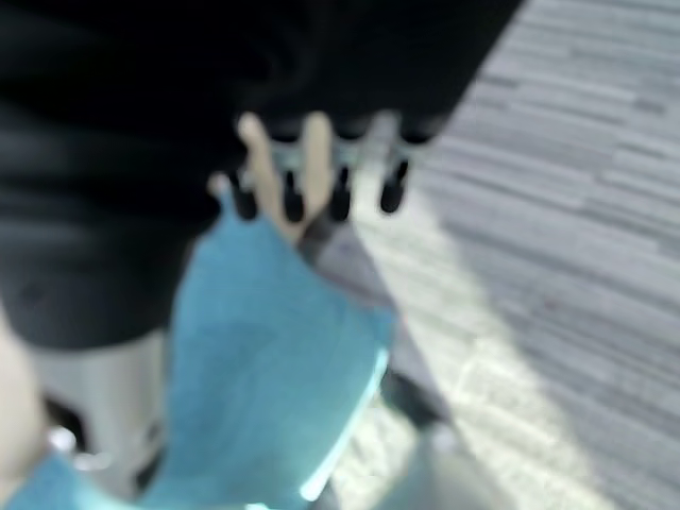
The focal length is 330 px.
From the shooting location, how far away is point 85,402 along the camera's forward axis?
0.076 metres

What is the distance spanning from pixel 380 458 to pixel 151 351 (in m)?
0.524

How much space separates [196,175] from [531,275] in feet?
2.034

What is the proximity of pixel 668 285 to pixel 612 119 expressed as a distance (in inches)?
13.63

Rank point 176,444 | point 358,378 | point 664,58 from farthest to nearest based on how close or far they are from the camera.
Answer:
point 664,58
point 358,378
point 176,444

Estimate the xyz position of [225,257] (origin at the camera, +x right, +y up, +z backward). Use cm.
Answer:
(-10.3, 1.4, -35.2)

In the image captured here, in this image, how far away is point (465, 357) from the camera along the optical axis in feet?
1.745

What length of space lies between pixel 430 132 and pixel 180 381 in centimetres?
32.7

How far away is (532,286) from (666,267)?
0.658 feet

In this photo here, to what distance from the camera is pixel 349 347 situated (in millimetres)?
454

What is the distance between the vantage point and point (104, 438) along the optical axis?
0.083 meters

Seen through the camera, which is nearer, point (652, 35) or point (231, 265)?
point (231, 265)

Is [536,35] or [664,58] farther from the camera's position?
[536,35]

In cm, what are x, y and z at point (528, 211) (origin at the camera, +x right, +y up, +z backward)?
(36.9, 10.7, -60.7)

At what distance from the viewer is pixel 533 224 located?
0.596m

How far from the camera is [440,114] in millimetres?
97

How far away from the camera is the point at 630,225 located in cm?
56.1

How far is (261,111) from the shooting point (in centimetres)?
10.6

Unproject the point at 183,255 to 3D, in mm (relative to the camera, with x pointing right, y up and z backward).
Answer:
(-29, 3, -68)

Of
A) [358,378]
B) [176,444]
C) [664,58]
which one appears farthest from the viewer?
[664,58]

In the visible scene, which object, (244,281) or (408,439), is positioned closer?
(244,281)

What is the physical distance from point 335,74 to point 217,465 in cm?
39.4

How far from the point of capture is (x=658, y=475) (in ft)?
1.403
